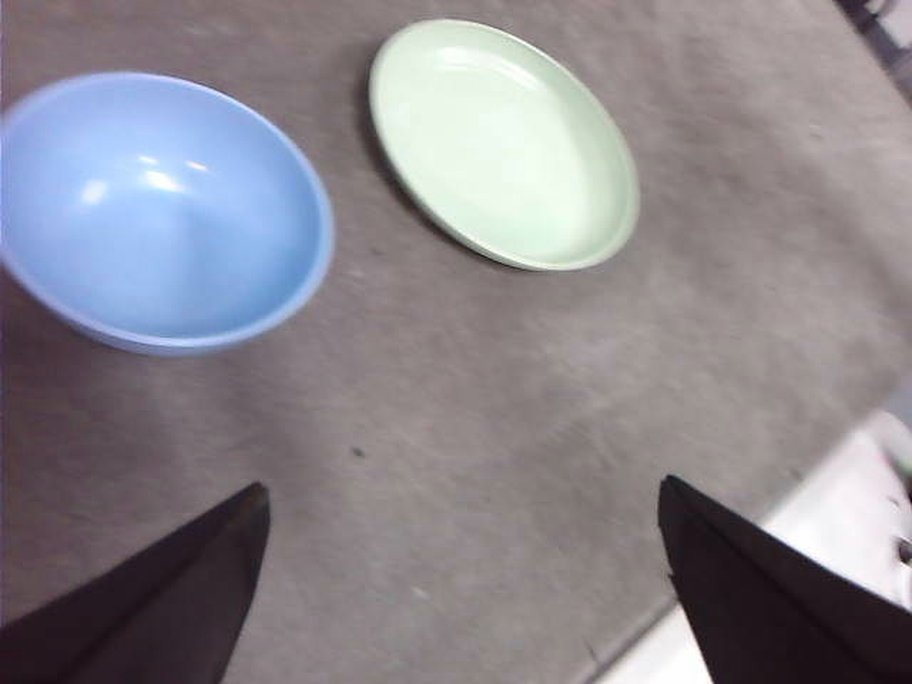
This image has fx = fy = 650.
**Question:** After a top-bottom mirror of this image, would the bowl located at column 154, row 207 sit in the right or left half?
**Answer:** left

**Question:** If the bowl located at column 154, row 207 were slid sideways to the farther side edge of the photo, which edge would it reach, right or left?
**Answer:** right

